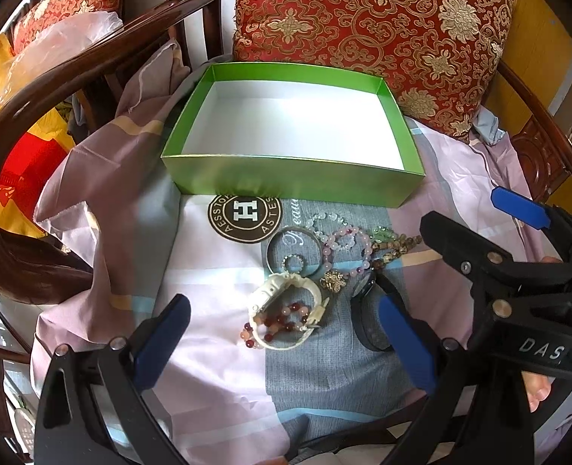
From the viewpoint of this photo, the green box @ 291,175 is 223 mm away.
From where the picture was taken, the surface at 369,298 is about 218 mm away.
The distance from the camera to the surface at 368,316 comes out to 210 mm.
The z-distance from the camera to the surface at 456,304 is 208 mm.
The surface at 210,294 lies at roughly 210 mm from the camera.
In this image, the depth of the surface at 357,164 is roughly 201 mm.
